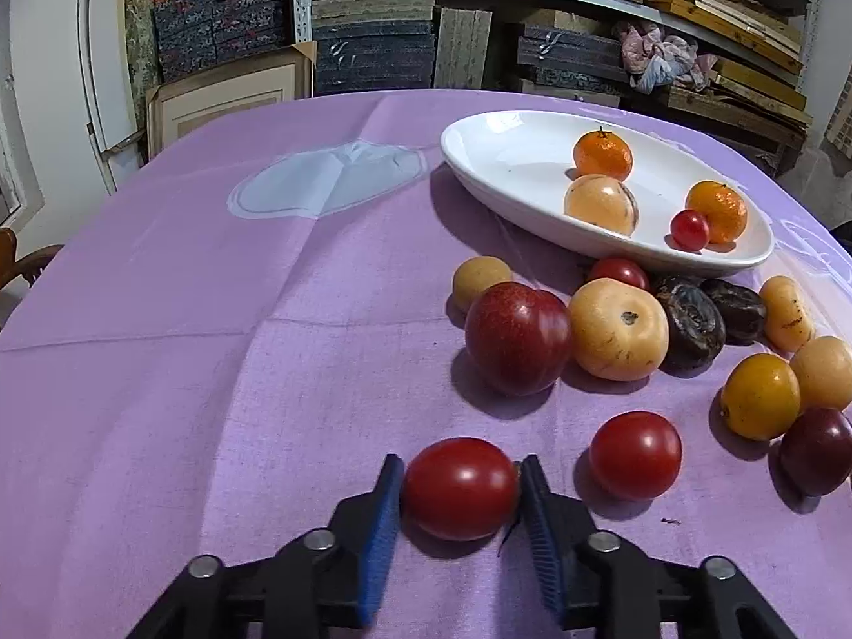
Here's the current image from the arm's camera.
Compared with the purple cloth near x=204, y=375, is the white plate near x=513, y=160 farther from the camera or closer to it? Farther
In the photo, does the purple cloth near x=204, y=375 lie right or left of the white plate near x=513, y=160? Left
At a 16 millimeters opening, is the red tomato near x=459, y=491 narrow enough for the gripper fingers? No
in this photo, which way does the purple cloth near x=204, y=375 have to slide to end up at the red tomato near x=459, y=491: right or left? Right
If the red tomato near x=459, y=491 stays put, does the white plate near x=513, y=160 need a nudge closer to the camera or farther from the camera to meet it? Closer
Tell me if the white plate near x=513, y=160 is up or down from the purple cloth near x=204, y=375 in this photo. Up
On screen, is the red tomato near x=459, y=491 positioned down or up compared with the white plate near x=513, y=160? Down
